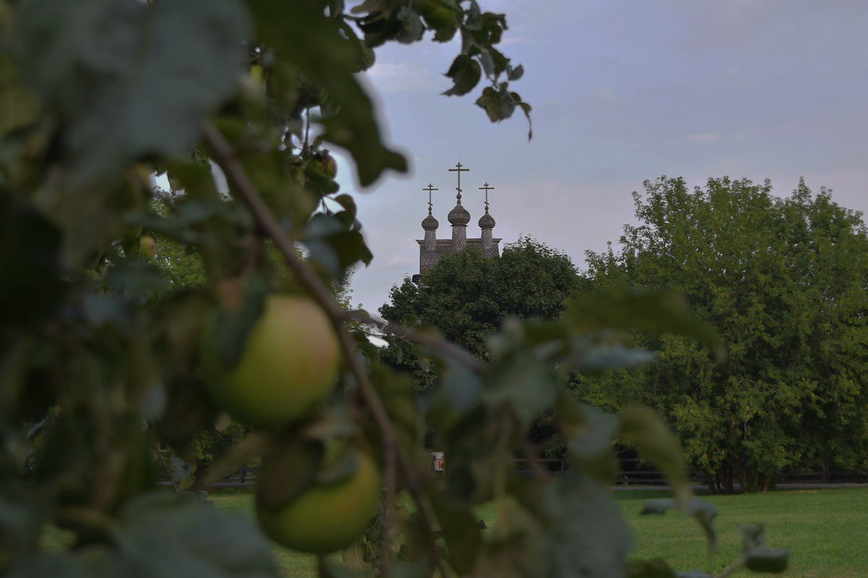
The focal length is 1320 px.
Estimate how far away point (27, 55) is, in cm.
71.1
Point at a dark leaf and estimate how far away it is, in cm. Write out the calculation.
Pixel: (458, 533)
Endpoints: (443, 496), (471, 569)
Apparent size = √((471 − 443)² + (569 − 496)²) = 78 px
True size ≈ 4.4 cm
Distance from the camera = focal length × true size ÷ apparent size = 1320 × 4.4 ÷ 78 = 74.5 cm
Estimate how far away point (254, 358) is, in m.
0.73
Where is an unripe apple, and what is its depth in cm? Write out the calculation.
Pixel: (276, 364)
Endpoints: (227, 410), (326, 318)
Apparent size = √((326 − 227)² + (410 − 318)²) = 135 px
True size ≈ 7.5 cm
Distance from the camera = focal length × true size ÷ apparent size = 1320 × 7.5 ÷ 135 = 73.3 cm
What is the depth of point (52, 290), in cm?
72.0
